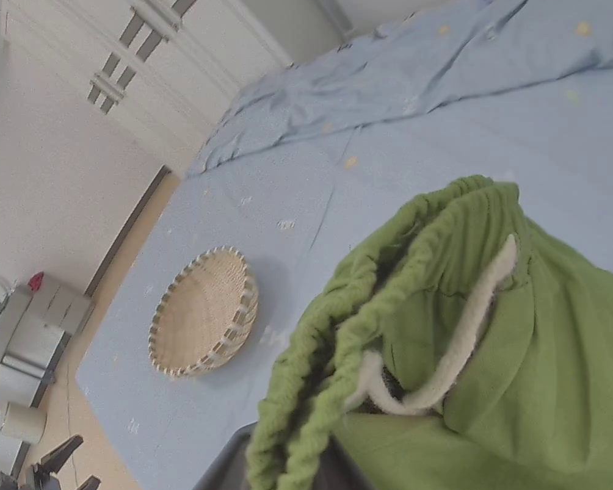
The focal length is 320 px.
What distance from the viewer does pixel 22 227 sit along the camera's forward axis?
7.512ft

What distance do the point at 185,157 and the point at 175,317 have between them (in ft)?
5.961

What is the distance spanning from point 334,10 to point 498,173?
4.831 ft

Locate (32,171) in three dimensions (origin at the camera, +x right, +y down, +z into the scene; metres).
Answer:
(-2.589, -0.753, 2.330)

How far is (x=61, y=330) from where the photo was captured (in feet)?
8.148

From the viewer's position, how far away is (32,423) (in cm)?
192.3

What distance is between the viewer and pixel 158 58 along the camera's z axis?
1.393 m

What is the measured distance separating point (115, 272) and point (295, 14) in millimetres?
2870

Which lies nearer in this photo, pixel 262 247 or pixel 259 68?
pixel 262 247

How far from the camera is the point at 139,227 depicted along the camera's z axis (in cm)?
320.7

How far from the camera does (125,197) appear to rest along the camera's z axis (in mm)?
3082

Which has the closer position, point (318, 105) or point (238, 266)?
point (238, 266)

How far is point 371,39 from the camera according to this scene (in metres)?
0.918

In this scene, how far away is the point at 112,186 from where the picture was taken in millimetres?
2959

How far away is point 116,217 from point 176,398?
3092mm

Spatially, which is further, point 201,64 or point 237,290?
point 201,64

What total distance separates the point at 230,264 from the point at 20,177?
3.068 meters

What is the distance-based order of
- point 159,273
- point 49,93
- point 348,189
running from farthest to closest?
point 49,93 > point 159,273 > point 348,189

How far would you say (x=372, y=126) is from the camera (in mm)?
684

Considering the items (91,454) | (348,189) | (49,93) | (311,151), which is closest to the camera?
(348,189)

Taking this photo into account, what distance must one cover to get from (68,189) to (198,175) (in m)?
2.377

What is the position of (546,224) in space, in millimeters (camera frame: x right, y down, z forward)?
(301, -29, 347)

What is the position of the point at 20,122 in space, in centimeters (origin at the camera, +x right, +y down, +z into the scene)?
(-267.9, -122.9, 219.8)
